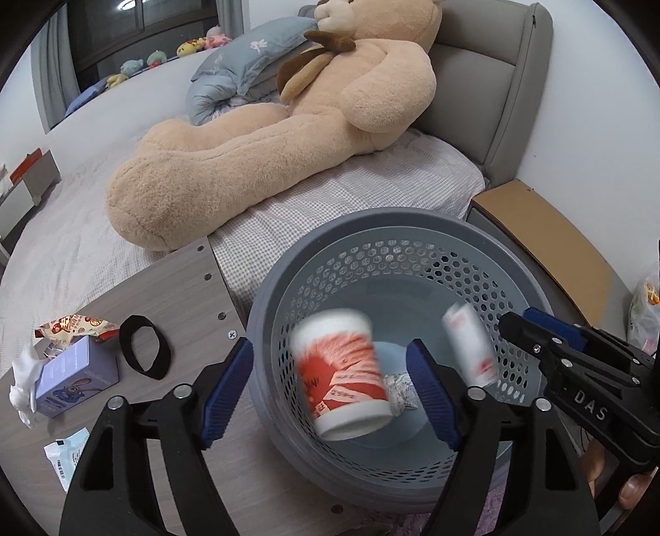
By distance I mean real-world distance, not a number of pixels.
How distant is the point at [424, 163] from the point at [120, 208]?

roughly 26.2 inches

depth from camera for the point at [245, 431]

roughly 5.8 inches

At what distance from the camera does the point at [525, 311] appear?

roughly 6.1 inches

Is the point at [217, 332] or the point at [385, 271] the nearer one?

the point at [217, 332]

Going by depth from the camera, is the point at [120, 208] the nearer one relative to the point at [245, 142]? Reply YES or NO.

YES

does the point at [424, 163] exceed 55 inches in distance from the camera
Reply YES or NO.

NO

